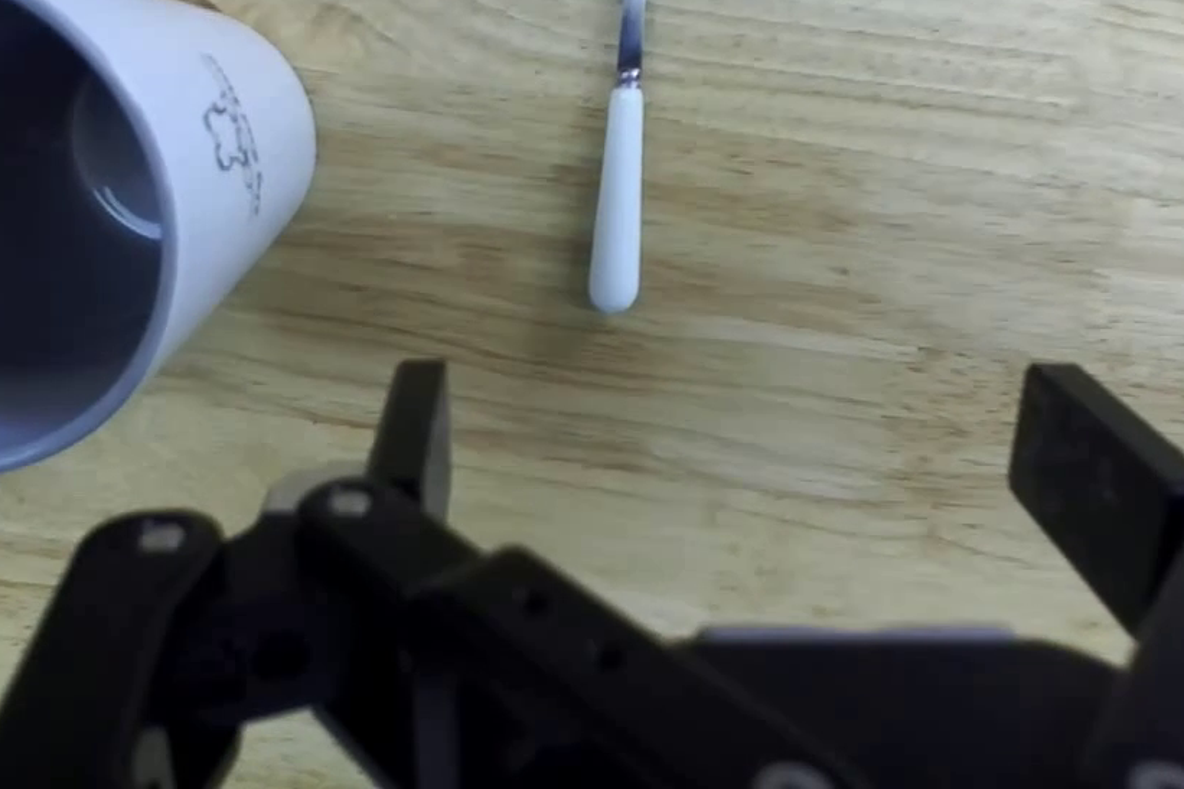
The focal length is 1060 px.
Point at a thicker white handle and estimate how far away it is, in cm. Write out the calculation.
Location: (622, 170)
Endpoints: (613, 312), (619, 87)
Size in the image = sqrt((619 - 613)**2 + (312 - 87)**2) = 225 px
True size ~ 6.0 cm
Depth = focal length * true size / size in the image = 1060 * 6.0 / 225 = 28.3 cm
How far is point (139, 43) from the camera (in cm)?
16.9
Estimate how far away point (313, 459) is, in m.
0.311
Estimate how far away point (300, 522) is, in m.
0.113
